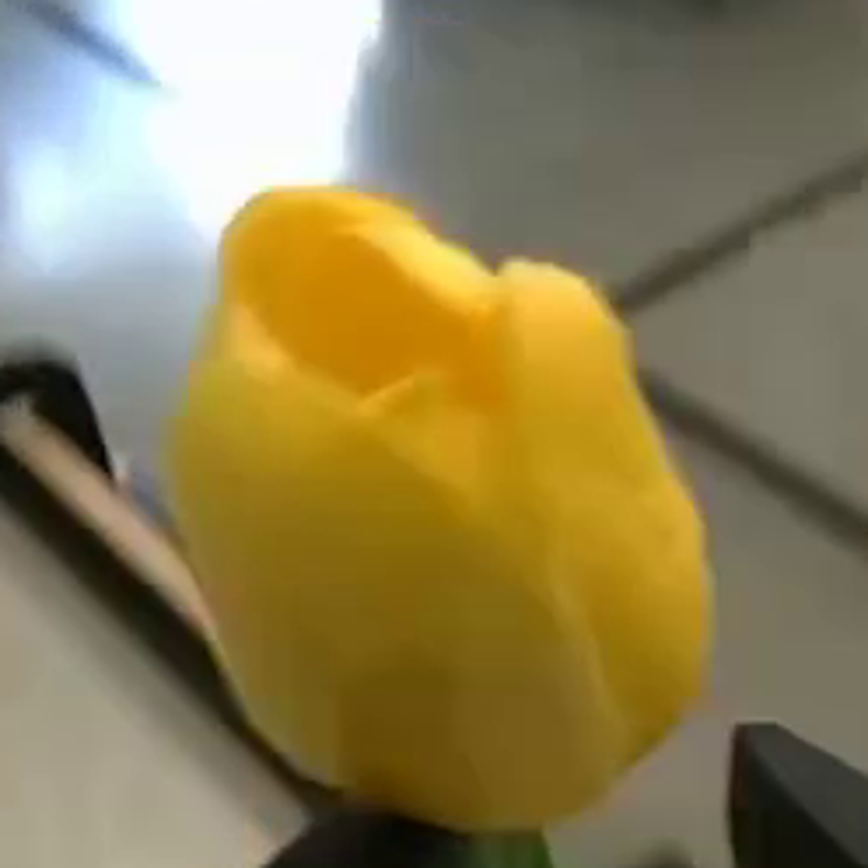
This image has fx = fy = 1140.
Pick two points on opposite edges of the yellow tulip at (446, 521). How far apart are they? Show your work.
Physical span ≈ 4.2 cm
Edge pixels: (170, 443), (708, 596)
Span in the image = sqrt((708 - 170)^2 + (596 - 443)^2) = 559 px
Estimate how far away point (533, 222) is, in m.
2.312
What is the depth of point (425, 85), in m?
2.705
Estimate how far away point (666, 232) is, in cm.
229.0
